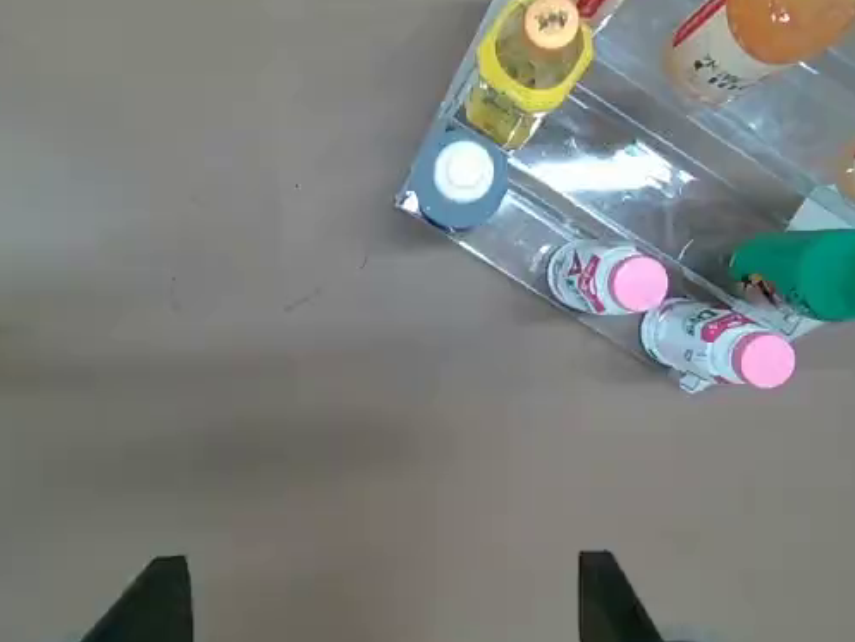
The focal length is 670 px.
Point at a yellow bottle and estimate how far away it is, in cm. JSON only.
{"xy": [537, 47], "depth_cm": 34.4}
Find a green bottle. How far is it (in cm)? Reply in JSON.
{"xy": [835, 274], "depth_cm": 43.5}
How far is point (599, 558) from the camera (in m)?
0.13
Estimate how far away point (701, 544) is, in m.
0.69
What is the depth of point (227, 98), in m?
0.64
